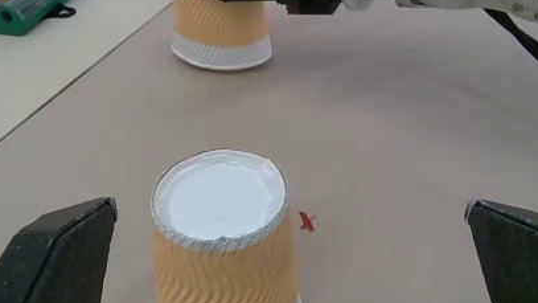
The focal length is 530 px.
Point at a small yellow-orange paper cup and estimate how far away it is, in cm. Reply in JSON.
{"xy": [224, 269], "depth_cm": 18.6}
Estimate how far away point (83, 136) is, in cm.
34.9
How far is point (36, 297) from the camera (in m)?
0.067
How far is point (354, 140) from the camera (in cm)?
33.5
